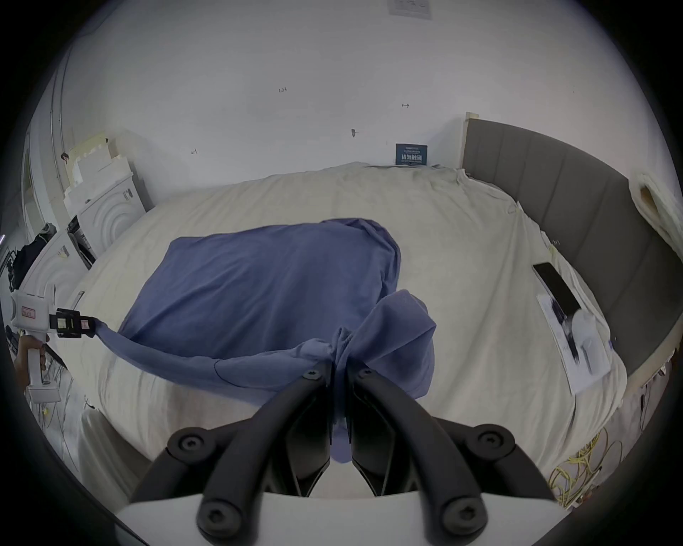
What is the depth value of the surface at <323, 101>?
Roughly 0.764 m.
Give an estimate of the distance between the surface at <347, 258> and the surface at <297, 205>.
Roughly 0.317 m.
How far is the surface at <216, 126> from where the picture was taken?
Roughly 0.804 m.
Give me the range from the camera to the surface at <376, 258>.
Roughly 0.363 m.
What distance is there between the surface at <482, 124> and the surface at <357, 213>?
Roughly 0.762 m.
